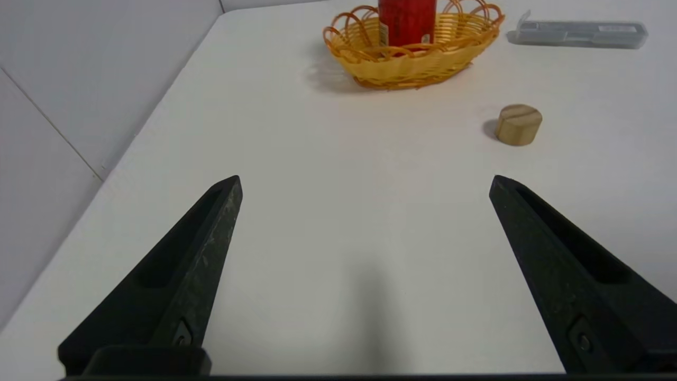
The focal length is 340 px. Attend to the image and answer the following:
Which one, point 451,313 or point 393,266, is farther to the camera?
point 393,266

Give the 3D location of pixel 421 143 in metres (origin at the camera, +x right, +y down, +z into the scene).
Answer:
(0.073, -0.043, 0.298)

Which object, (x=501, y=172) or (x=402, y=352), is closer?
(x=402, y=352)

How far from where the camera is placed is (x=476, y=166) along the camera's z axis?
10.71 inches

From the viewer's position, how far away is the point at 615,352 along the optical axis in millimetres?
68

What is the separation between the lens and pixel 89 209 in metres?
0.291

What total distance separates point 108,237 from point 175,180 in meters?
0.069

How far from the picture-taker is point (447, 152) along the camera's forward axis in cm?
28.6

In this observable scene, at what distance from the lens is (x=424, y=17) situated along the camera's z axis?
1.109 ft

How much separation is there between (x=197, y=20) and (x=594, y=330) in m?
0.579

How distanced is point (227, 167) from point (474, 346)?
23.7 centimetres

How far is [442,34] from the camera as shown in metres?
0.376

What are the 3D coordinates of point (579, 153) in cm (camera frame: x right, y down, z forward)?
(19.3, -3.2, 27.0)

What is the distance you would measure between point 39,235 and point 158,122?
0.521 feet

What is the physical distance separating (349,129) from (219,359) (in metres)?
0.215

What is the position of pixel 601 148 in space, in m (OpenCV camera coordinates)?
(0.212, -0.036, 0.271)

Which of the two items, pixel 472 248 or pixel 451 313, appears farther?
pixel 472 248

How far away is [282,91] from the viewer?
15.02 inches

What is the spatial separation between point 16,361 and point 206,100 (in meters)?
0.279

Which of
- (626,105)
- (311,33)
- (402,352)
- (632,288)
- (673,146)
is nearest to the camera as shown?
(632,288)

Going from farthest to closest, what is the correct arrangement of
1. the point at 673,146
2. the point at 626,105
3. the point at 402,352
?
1. the point at 626,105
2. the point at 673,146
3. the point at 402,352

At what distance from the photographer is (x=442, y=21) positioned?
37.5 centimetres

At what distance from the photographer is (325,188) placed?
0.902 feet
